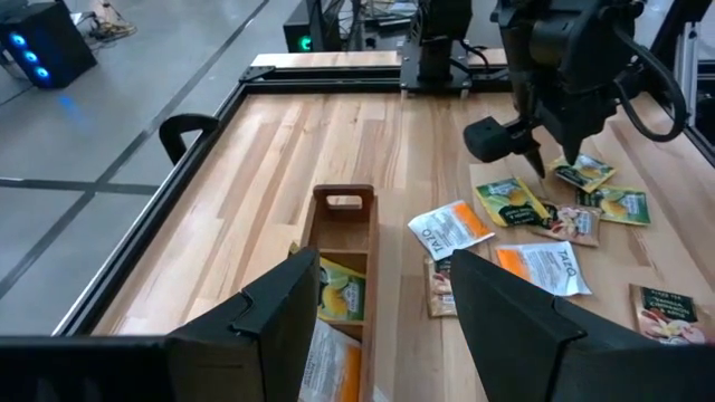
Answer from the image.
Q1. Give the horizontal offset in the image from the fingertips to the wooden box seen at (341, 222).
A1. I'd say 34 mm left.

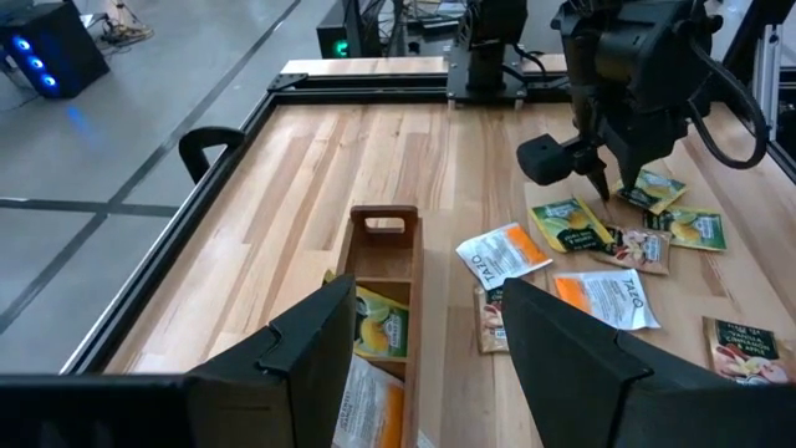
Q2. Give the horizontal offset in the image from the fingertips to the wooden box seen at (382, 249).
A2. I'd say 31 mm left.

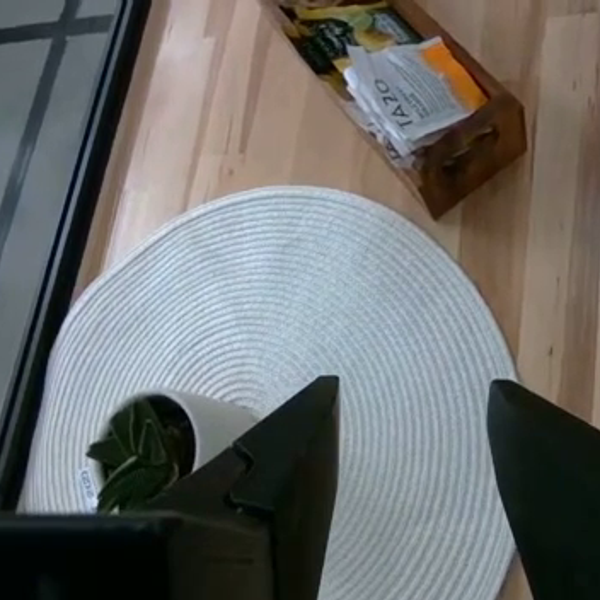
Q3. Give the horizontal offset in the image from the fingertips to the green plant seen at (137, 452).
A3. I'd say 140 mm left.

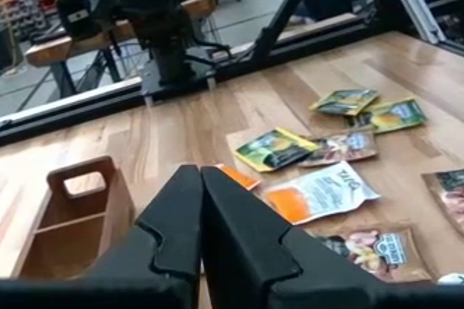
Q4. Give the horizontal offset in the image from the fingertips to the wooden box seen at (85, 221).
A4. I'd say 77 mm left.

